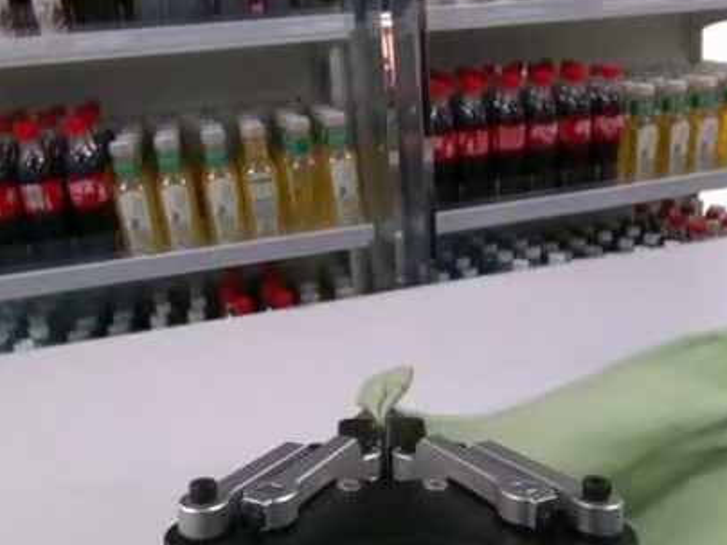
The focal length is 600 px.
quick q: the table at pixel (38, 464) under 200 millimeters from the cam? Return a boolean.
false
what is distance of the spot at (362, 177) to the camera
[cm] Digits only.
107.3
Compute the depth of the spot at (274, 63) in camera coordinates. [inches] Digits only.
51.1
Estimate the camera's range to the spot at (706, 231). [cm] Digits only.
125.4
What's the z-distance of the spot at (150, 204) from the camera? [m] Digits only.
0.988
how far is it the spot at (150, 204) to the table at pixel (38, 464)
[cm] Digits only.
71.4
